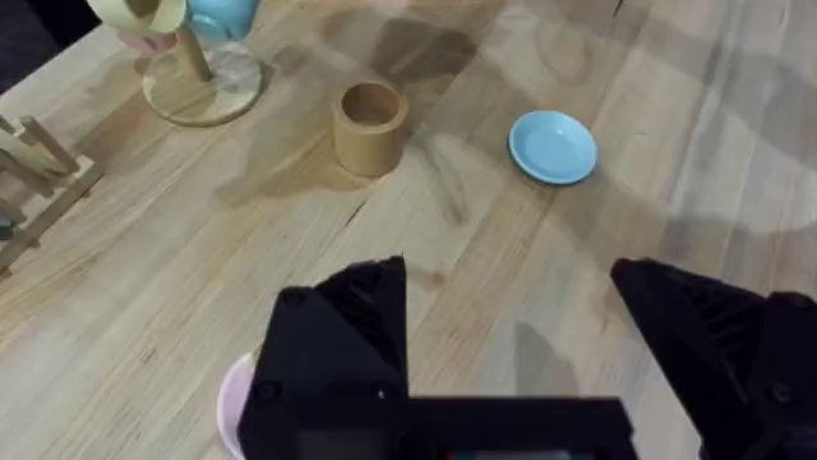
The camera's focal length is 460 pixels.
Check which of the pink plate seen at (230, 403) and the mug tree is farther from the camera.
Answer: the mug tree
For the light blue plate seen at (553, 146), is its width over 4 centimetres?
Answer: yes
What's the camera depth reading for the light blue plate seen at (553, 146)?
Answer: 42.1 centimetres
Any idea how far the pink plate seen at (230, 403) is from the mug tree seen at (192, 58)?
Answer: 27.7 centimetres
